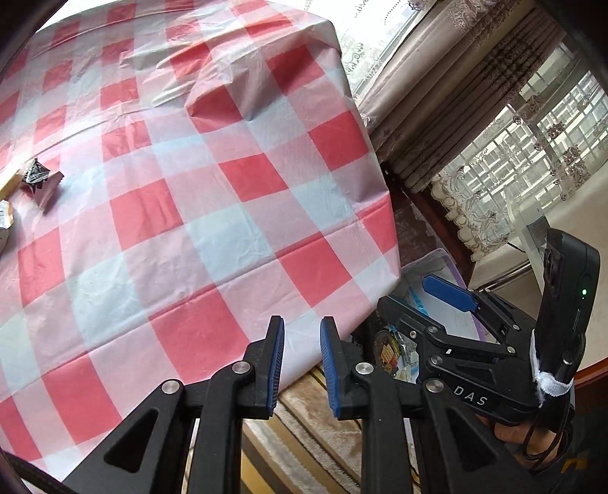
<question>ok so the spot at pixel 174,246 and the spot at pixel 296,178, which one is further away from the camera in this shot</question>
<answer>spot at pixel 296,178</answer>
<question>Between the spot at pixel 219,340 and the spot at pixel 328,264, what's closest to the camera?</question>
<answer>spot at pixel 219,340</answer>
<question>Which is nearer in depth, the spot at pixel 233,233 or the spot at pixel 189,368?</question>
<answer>spot at pixel 189,368</answer>
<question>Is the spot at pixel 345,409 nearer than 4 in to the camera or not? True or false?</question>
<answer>true</answer>
